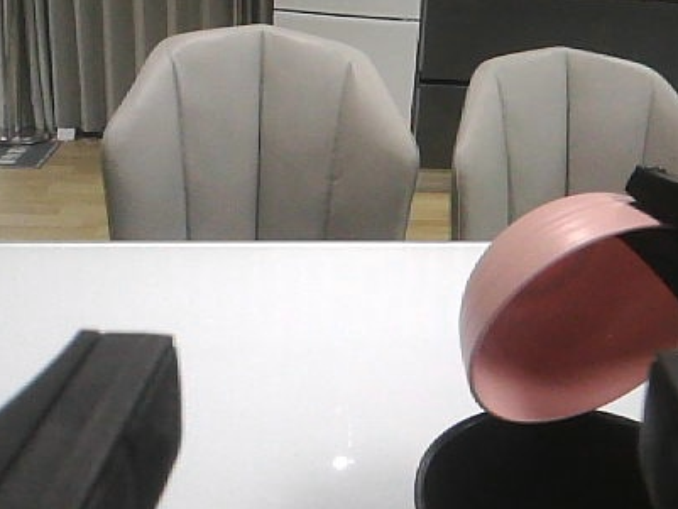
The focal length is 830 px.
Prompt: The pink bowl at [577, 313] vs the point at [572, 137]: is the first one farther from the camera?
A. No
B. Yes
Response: A

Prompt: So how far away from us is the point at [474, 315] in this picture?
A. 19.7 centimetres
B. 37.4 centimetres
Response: B

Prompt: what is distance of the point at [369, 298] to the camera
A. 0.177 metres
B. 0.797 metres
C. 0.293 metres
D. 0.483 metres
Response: B

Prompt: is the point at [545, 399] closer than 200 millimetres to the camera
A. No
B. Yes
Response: A

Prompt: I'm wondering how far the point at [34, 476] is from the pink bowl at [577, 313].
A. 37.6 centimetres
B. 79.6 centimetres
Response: A

